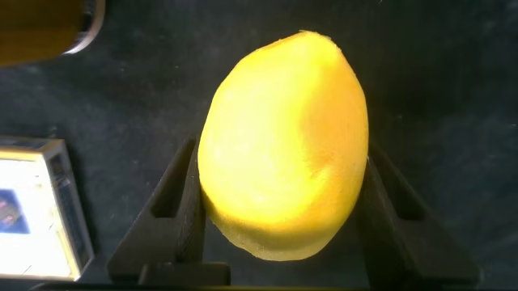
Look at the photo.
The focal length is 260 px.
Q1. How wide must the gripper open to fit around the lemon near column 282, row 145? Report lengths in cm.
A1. Roughly 6 cm.

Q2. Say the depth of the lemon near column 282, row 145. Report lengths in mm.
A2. Roughly 82 mm.

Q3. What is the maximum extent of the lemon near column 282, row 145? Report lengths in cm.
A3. Roughly 9 cm.

